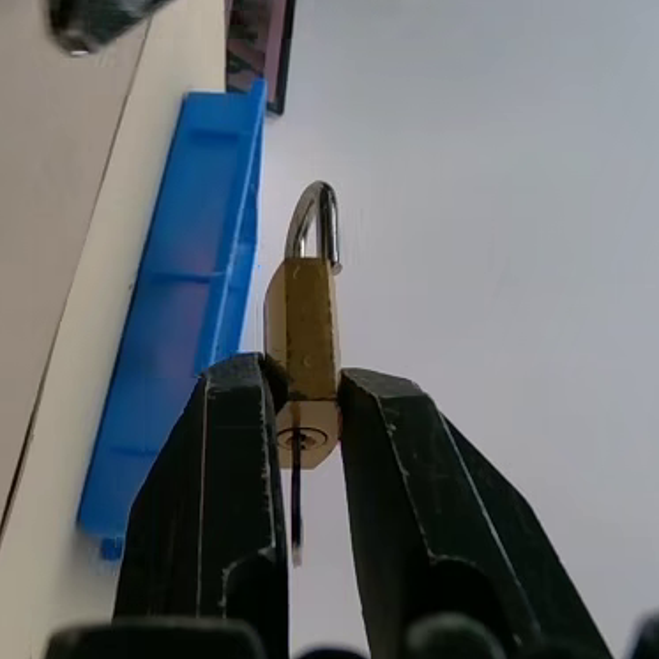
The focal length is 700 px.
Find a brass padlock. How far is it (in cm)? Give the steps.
Location: (302, 345)
Endpoints: (265, 325), (336, 325)
Span in pixels = 336 - 265 = 71 px
Real span ≈ 1.1 cm
Distance = focal length · real span / span in pixels = 700 · 1.1 / 71 = 10.8 cm
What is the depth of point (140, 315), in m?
0.425
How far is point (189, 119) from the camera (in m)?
0.488
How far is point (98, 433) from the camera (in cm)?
40.3
